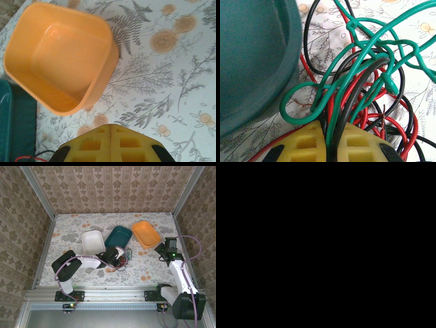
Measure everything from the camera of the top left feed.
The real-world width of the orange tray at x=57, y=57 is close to 16 cm.
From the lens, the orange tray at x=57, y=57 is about 30 cm away.
